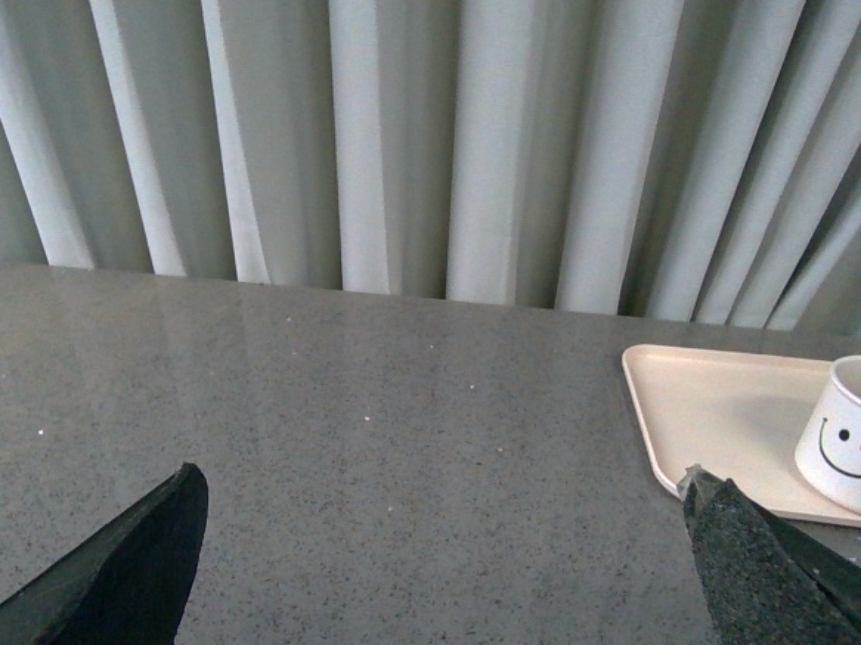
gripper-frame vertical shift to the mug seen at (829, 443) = 18.7 centimetres down
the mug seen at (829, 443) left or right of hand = right
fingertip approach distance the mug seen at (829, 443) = 25.2 centimetres
